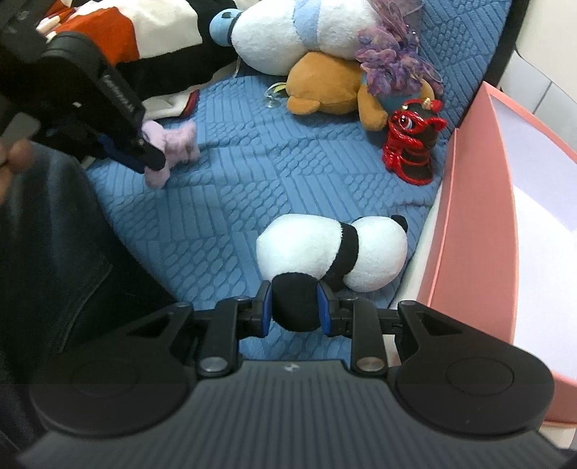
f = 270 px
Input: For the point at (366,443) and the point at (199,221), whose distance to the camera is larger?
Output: point at (199,221)
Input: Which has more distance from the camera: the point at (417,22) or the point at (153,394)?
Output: point at (417,22)
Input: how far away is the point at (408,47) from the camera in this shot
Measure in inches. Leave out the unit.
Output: 9.7
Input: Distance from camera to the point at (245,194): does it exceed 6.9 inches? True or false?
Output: true
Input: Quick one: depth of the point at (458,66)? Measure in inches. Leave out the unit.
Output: 9.8
